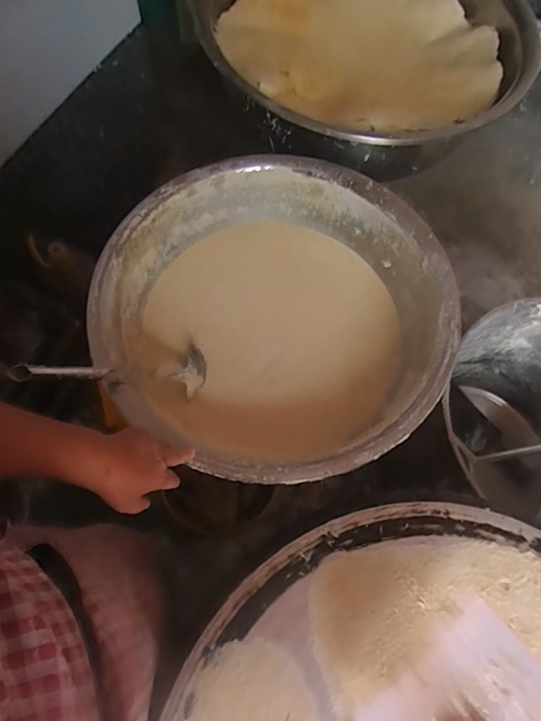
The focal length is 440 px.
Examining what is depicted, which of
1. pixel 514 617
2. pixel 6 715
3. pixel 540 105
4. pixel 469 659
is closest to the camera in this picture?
pixel 6 715

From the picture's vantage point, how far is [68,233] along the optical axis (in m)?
1.43

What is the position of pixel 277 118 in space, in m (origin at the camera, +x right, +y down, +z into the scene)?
(0.012, -0.431, 0.787)

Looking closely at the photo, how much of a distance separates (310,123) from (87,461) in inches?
25.23

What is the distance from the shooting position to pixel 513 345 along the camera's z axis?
1079 mm

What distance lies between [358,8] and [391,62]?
153 millimetres

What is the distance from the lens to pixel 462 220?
5.001 feet

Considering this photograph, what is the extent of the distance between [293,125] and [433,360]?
48.0cm

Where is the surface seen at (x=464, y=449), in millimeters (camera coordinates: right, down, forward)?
(530, 242, 1207)

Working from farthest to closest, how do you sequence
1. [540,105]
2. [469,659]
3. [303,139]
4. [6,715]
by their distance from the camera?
[540,105], [303,139], [469,659], [6,715]

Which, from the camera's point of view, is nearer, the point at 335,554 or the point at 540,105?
the point at 335,554

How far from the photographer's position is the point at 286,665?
1.529 ft

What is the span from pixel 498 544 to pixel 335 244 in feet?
1.91

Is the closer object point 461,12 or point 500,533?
point 500,533

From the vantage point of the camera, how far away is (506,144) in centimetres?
169.2

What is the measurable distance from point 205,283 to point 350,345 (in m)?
0.32

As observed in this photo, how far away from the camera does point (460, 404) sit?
133.4cm

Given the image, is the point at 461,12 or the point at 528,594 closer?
the point at 528,594

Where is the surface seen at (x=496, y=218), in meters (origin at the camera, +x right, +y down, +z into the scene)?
(0.814, -0.511, 1.579)

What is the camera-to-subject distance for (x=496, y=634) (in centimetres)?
41.6

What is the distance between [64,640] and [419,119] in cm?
93.5

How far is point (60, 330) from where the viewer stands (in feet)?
3.50

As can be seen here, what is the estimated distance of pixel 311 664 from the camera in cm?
46.4
